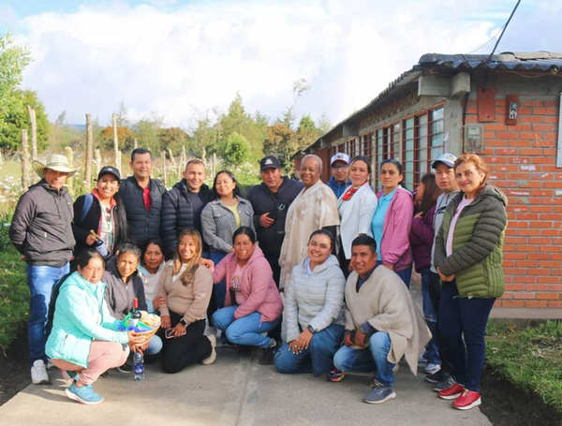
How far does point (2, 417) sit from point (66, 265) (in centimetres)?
141

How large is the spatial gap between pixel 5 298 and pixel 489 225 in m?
5.43

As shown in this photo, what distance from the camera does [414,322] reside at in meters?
4.41

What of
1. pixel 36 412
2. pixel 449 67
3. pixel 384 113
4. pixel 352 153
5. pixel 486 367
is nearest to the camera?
pixel 36 412

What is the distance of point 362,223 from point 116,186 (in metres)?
2.32

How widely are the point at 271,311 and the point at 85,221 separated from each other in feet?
6.33

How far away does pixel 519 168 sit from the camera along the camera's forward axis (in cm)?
606

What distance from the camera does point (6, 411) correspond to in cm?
394

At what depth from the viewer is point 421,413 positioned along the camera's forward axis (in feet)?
13.1

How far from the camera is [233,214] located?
5.55m

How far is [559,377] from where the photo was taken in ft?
14.3

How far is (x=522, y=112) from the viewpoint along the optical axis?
6.01 m

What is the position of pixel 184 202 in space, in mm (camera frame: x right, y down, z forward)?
(-978, -105, 5484)

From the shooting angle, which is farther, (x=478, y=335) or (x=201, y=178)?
(x=201, y=178)

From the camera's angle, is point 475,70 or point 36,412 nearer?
point 36,412

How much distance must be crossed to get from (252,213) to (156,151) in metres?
41.1

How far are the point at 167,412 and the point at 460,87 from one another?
4.31m

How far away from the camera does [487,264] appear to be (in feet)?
12.8

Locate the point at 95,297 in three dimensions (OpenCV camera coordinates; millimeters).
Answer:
(-1496, 678, 4332)

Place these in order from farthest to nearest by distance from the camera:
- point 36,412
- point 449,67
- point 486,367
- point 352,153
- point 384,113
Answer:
1. point 352,153
2. point 384,113
3. point 449,67
4. point 486,367
5. point 36,412

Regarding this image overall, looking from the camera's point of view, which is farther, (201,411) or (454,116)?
(454,116)

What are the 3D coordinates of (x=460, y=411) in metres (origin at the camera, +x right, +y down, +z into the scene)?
(1.34, 1.49, 4.04)

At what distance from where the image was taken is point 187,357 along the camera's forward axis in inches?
192
